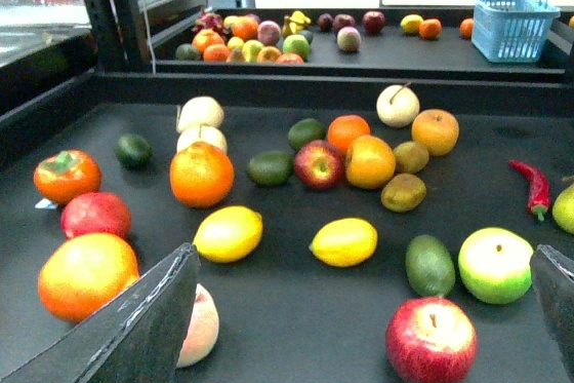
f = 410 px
find the forward offset of the avocado at [431, 263] from the fingertips along the gripper's axis
[inches] Tell me briefly.
Answer: 11.3 inches forward.
whats the distance gripper tips -> the red apple at [431, 342]
[inches] Tell me briefly.
Answer: It measures 12.0 inches.
So is the avocado at [431, 263] left of the fingers, or right of them? Tell me briefly.
Answer: Right, as far as I can tell.
Shift needed to aim at the green apple at [494, 263], excluding any forward motion in inches? Tell me briefly.
Answer: I'd say 7.1 inches to the right and 10.0 inches down.
